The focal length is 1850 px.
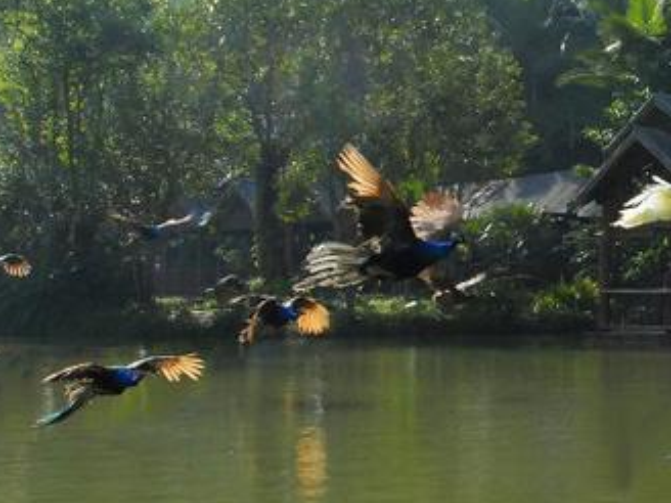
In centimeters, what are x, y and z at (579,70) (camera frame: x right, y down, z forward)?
(596, -441, 4496)

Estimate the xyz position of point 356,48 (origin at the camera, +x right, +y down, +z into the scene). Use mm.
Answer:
(458, -4345, 39465)

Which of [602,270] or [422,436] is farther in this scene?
[602,270]

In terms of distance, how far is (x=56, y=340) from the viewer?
37432 mm

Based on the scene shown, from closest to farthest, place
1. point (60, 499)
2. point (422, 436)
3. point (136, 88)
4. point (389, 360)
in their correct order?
point (60, 499) → point (422, 436) → point (389, 360) → point (136, 88)

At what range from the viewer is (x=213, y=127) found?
40819mm

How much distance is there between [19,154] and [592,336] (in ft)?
47.5

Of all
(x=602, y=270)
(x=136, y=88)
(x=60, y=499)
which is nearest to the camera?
(x=60, y=499)

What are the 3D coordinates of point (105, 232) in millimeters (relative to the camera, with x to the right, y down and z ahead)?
(-5194, -440, 41950)

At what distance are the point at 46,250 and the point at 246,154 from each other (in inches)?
193

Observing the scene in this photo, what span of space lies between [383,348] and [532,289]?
6.97m

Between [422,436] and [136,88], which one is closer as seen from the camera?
[422,436]

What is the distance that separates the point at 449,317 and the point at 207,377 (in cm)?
1021

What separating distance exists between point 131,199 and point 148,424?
22500mm

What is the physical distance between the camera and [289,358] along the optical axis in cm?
2997

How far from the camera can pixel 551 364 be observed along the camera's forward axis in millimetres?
27228

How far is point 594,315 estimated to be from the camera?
1415 inches

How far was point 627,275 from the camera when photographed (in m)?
37.4

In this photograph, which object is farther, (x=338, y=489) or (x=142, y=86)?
(x=142, y=86)

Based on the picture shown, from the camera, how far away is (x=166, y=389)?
2387 centimetres

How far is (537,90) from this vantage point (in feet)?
159

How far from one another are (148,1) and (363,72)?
197 inches

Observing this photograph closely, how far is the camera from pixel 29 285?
40002 mm
